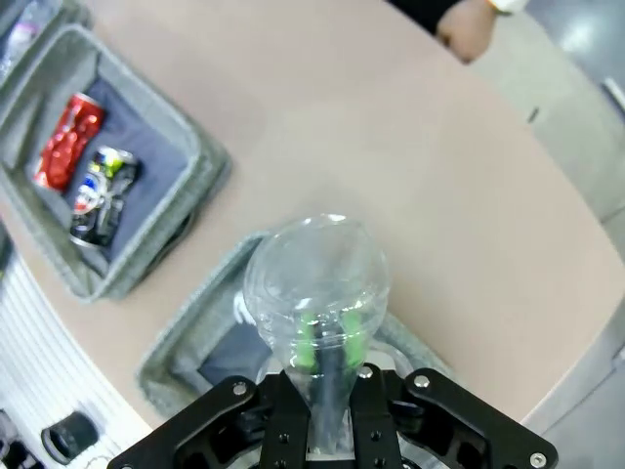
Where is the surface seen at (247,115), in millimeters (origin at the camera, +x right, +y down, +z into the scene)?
(-69, -140, 371)

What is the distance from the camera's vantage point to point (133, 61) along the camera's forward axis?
373mm

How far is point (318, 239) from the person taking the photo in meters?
0.118

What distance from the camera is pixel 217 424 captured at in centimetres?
9.0

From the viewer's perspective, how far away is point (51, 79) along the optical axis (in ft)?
1.173

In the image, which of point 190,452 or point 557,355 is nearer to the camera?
point 190,452

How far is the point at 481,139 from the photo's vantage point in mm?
373

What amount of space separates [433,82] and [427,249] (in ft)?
0.646

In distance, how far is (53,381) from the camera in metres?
0.498

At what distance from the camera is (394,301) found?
1.195 ft

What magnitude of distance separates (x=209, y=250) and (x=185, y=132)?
12.4cm

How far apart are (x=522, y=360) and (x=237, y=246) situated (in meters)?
0.353

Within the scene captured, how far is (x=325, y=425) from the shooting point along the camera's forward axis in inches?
3.49

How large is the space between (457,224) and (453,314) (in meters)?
0.098

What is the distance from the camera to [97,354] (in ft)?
1.175

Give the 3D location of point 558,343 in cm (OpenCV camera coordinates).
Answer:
(31.4, 12.6, 36.5)

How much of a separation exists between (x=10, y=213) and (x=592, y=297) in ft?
2.603

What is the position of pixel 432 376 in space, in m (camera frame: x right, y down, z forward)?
(0.038, 0.041, 0.101)

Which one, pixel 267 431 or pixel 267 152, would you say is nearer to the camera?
pixel 267 431

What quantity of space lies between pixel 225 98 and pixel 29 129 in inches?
11.28

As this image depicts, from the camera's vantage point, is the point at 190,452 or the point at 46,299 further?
the point at 46,299
